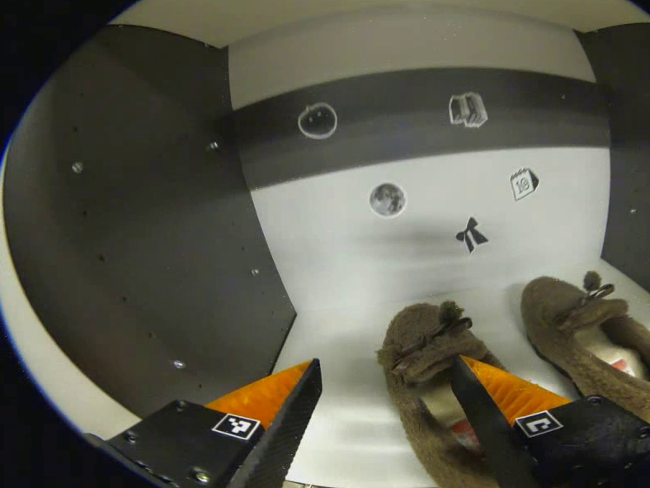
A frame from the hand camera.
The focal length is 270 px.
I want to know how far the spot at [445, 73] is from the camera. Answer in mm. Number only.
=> 213
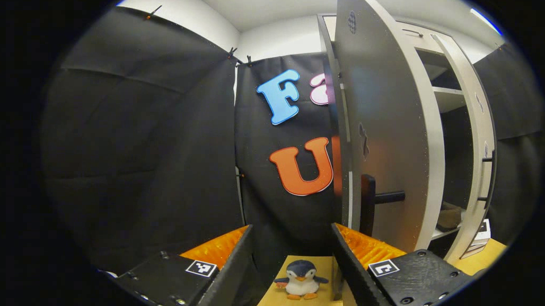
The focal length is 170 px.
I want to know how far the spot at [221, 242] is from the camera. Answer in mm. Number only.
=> 106
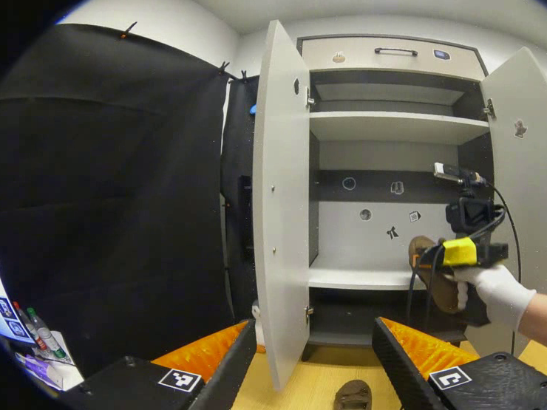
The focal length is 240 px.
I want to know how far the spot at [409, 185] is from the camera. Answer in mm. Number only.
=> 722
